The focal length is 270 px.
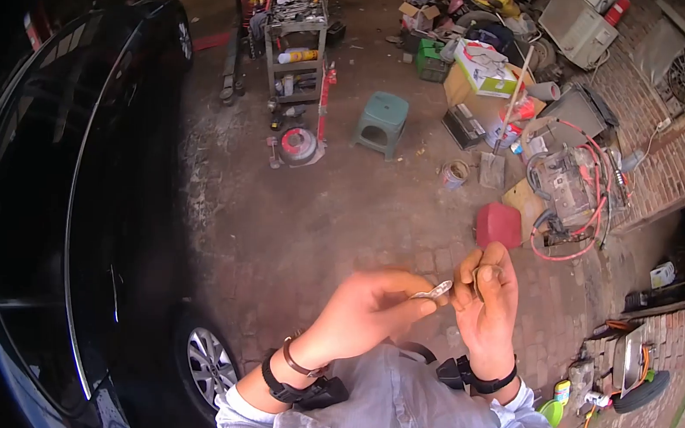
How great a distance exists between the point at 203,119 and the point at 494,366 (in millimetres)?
2278

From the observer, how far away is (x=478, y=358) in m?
0.26

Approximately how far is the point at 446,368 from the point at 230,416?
1.000 feet

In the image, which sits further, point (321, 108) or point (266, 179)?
point (266, 179)

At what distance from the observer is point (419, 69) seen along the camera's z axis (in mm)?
2154

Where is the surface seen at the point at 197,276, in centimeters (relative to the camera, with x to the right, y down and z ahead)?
(-91.2, 37.2, 144.8)

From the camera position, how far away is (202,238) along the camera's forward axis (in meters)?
1.54

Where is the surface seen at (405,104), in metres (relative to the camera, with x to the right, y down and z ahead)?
(0.377, -0.688, 1.542)

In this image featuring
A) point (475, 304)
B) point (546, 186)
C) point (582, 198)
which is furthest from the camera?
point (546, 186)

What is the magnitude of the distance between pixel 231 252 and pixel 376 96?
4.352ft

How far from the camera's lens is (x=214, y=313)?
4.533 feet

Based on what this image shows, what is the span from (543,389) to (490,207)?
159.4 cm

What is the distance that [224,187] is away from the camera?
1687 millimetres

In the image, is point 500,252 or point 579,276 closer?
point 500,252

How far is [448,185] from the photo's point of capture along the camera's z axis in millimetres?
1740

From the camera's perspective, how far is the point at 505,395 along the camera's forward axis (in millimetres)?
255

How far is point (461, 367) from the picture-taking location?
29.4cm

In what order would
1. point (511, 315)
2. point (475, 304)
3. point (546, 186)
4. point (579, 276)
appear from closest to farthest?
point (511, 315), point (475, 304), point (546, 186), point (579, 276)

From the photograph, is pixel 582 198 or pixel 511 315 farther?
pixel 582 198

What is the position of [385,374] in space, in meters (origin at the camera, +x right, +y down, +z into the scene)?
(0.052, 0.219, 0.315)

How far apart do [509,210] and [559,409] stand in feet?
5.23

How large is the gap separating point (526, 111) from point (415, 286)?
203.3cm

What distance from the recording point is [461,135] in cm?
184.9
